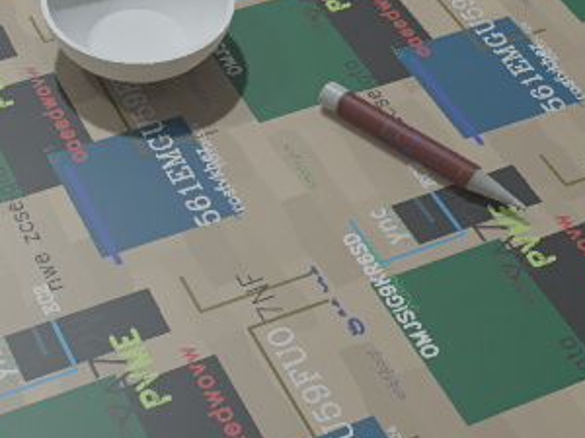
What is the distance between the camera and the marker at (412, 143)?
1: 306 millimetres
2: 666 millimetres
2
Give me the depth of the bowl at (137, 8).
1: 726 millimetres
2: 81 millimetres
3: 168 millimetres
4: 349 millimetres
1
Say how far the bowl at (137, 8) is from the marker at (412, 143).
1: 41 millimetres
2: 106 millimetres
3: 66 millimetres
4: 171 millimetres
4
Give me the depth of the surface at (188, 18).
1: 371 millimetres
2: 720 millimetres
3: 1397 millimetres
2
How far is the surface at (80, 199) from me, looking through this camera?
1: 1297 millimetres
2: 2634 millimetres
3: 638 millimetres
3
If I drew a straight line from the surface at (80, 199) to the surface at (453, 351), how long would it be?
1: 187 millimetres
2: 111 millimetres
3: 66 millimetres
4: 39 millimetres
1
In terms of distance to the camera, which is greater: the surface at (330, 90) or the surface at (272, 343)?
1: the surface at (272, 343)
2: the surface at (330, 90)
2
